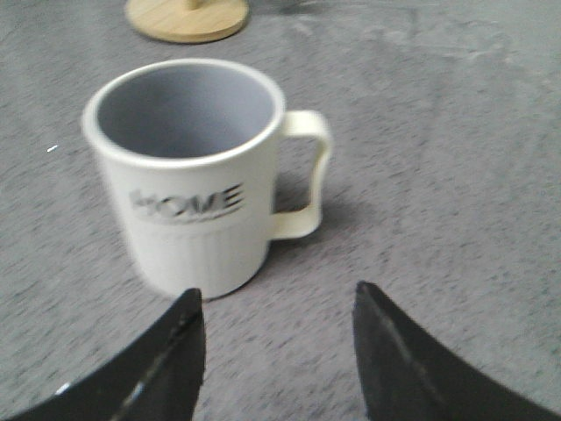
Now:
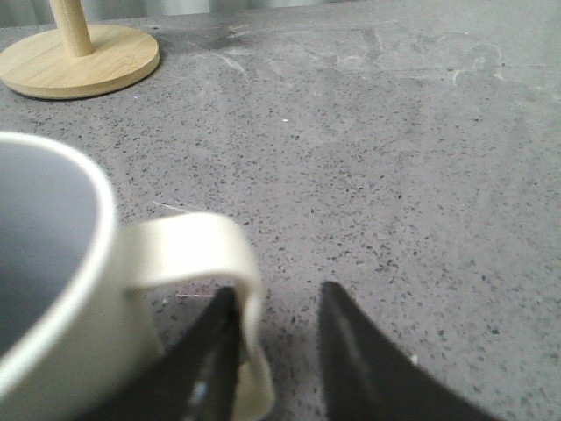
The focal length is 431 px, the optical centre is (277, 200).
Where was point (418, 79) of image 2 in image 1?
[445, 56]
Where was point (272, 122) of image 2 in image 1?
[330, 76]
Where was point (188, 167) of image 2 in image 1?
hidden
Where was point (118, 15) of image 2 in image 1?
out of view
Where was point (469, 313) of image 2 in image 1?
[441, 203]
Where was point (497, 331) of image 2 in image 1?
[456, 213]
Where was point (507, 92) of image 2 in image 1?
[510, 74]
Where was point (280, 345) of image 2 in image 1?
[328, 205]
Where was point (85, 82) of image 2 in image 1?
[195, 31]
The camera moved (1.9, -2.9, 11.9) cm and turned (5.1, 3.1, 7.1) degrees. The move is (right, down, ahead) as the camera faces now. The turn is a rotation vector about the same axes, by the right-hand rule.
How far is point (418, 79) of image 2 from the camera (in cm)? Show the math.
Match in image 1: (445, 56)
Lens distortion: small
Without the rotation = (445, 56) rotated by (-5.1, -3.1, -7.1) degrees = (399, 82)
Disparity in x = 399 − 418 = -19 px
Pixels from centre = 399 − 277 = 122 px
Depth = (focal length × move right − pixels from centre × move ahead) ÷ disparity = (431 × 1.9 − 122 × 11.9) ÷ (-19) = (818.9 − 1451.8) ÷ (-19) = -632.9 ÷ (-19) = 33.3 cm
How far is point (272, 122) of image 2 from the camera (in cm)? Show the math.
Match in image 1: (330, 76)
Lens distortion: small
Without the rotation = (330, 76) rotated by (-5.1, -3.1, -7.1) degrees = (293, 113)
Disparity in x = 293 − 272 = 21 px
Pixels from centre = 293 − 277 = 16 px
Depth = (focal length × move right − pixels from centre × move ahead) ÷ disparity = (431 × 1.9 − 16 × 11.9) ÷ 21 = (818.9 − 190.4) ÷ 21 = 628.5 ÷ 21 = 29.9 cm
